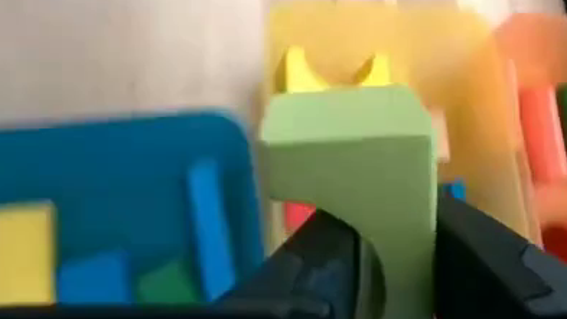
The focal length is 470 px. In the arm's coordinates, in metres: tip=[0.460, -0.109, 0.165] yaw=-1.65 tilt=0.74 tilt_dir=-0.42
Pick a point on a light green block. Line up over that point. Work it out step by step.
Light green block: pixel (346, 156)
Where the gripper would land: (272, 261)
Gap right in the picture ≈ -0.018 m, ignoring height (the point only appears right of the landing spot because of the viewpoint)
Gap up in the picture ≈ 0.004 m
Picture right, in the arm's axes = (cos(yaw), sin(yaw)) = (cos(-1.65), sin(-1.65)) = (-0.079, -0.997)
Picture up, in the arm's axes = (-sin(yaw), cos(yaw)) = (0.997, -0.079)
Move = gap right × picture right + gap up × picture up = -0.018 × (-0.079, -0.997) + 0.004 × (0.997, -0.079) = (0.005, 0.018) m
Target = tip + move = (0.460, -0.109) + (0.005, 0.018) = (0.465, -0.091) m
Distance to move = √(0.005² + 0.018²) = 0.019 m
Lined up to begin with (within 0.02 m)? 0.019 < 0.02, so yes
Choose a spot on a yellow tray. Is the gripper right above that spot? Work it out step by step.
Yellow tray: pixel (375, 35)
Where the gripper would land: (272, 261)
Gap right in the picture ≈ 0.046 m
Gap up in the picture ≈ 0.123 m
Picture right, in the arm's axes = (cos(yaw), sin(yaw)) = (cos(-1.65), sin(-1.65)) = (-0.079, -0.997)
Picture up, in the arm's axes = (-sin(yaw), cos(yaw)) = (0.997, -0.079)
Move = gap right × picture right + gap up × picture up = 0.046 × (-0.079, -0.997) + 0.123 × (0.997, -0.079) = (0.119, -0.056) m
Target = tip + move = (0.460, -0.109) + (0.119, -0.056) = (0.579, -0.165) m
Distance to move = √(0.119² + (-0.056)²) = 0.132 m
Lined up (within 0.02 m)? 0.132 ≥ 0.02, so no
